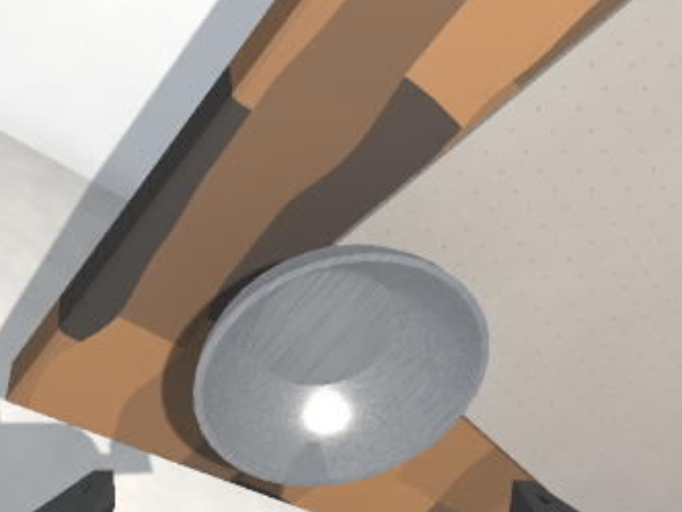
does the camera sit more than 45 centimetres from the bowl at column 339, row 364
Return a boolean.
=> False
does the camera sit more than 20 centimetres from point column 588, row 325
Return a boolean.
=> True
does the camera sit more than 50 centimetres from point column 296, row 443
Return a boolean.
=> False
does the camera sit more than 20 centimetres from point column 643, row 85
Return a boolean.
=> True
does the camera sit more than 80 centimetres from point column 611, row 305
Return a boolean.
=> False
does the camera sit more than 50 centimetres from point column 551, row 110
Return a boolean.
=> False
